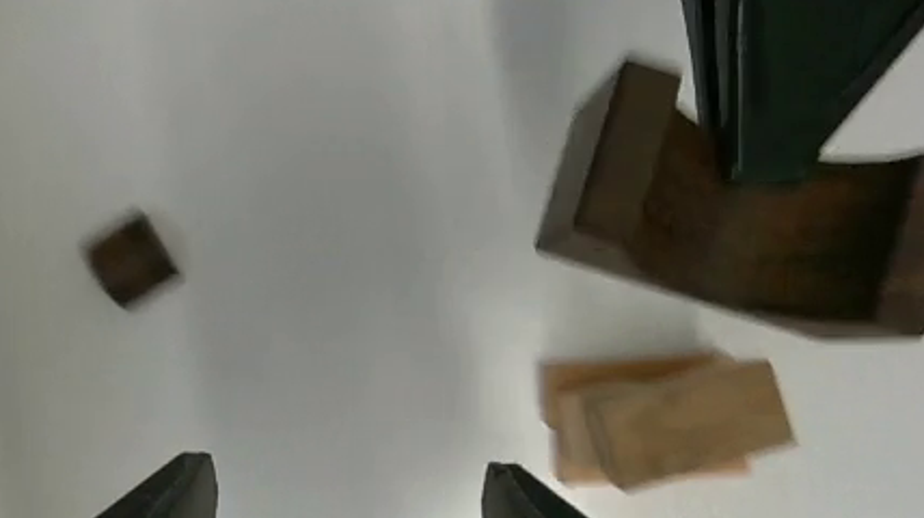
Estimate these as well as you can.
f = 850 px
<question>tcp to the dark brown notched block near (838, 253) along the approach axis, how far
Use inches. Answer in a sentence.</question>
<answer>The dark brown notched block near (838, 253) lies ahead of the gripper tips, along the gripper axis, by 1.1 in.</answer>
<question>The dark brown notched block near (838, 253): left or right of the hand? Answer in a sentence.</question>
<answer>For alignment with the dark brown notched block near (838, 253), the direction of travel is right.</answer>
